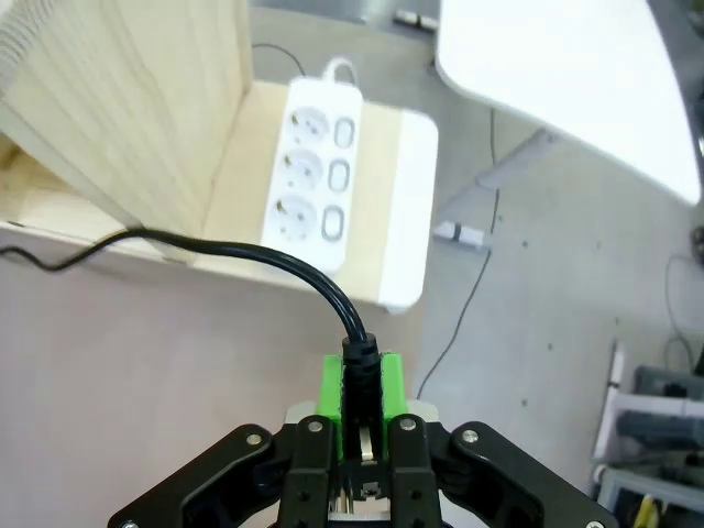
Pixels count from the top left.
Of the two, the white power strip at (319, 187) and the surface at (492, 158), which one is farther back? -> surface at (492, 158)
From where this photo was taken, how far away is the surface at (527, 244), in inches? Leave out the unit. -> 57.1
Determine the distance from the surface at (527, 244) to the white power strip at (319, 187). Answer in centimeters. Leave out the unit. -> 133.4
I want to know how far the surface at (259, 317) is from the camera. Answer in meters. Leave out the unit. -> 0.385
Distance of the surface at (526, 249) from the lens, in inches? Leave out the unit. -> 57.0
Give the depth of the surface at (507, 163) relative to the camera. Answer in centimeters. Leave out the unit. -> 81.3
